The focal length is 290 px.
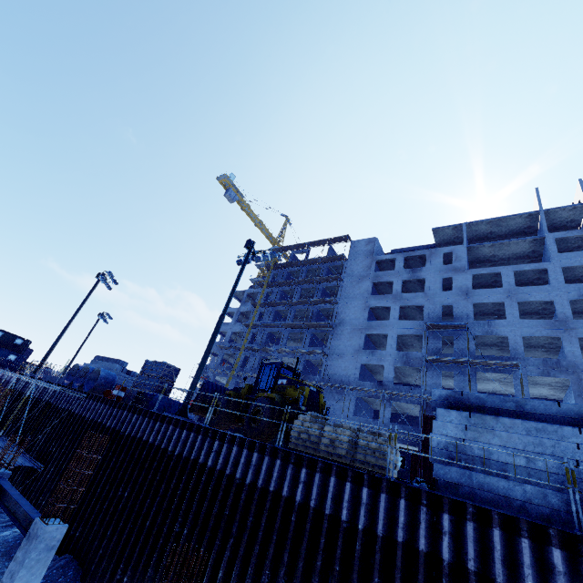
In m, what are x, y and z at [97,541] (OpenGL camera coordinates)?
(-7.79, -10.07, -11.73)

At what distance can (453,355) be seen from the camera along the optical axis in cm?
3105

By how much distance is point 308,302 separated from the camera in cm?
4459

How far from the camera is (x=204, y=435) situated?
1202 centimetres

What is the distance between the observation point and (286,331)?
44719 millimetres

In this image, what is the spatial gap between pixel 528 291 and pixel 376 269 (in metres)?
18.7

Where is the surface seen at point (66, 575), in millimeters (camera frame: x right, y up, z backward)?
(-8576, -10837, -11133)

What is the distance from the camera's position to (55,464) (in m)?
15.9

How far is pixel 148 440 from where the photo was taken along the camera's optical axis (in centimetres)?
1355

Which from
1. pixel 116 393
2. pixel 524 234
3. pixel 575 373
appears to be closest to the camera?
pixel 116 393

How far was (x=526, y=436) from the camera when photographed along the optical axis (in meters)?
7.58

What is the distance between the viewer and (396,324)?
36.2m

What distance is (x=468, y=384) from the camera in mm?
27375

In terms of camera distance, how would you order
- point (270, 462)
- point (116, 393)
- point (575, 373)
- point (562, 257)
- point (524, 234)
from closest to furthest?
point (270, 462) → point (116, 393) → point (575, 373) → point (562, 257) → point (524, 234)

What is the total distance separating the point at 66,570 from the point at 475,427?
52.0 feet

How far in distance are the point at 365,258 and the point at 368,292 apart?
21.4ft

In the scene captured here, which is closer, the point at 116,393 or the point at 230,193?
the point at 116,393

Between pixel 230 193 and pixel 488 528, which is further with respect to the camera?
pixel 230 193

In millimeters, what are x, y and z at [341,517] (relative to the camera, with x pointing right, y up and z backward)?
(1374, -6267, -8070)

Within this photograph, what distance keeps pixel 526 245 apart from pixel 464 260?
269 inches

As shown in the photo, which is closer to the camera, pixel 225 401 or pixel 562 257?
pixel 225 401

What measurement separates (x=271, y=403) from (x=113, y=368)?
19666 mm

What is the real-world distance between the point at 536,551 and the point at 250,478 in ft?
25.2
